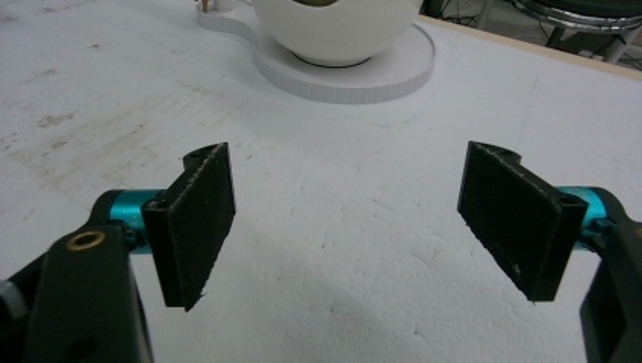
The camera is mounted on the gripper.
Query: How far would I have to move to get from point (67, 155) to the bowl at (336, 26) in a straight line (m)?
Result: Close to 0.193 m.
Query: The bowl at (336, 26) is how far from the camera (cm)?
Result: Close to 22.0 cm.
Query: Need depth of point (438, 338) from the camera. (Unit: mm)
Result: 141 mm or so.
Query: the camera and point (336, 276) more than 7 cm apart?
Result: yes
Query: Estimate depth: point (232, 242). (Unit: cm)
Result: Looks like 16.9 cm.
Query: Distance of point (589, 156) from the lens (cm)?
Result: Point (589, 156) sits about 22.6 cm away.
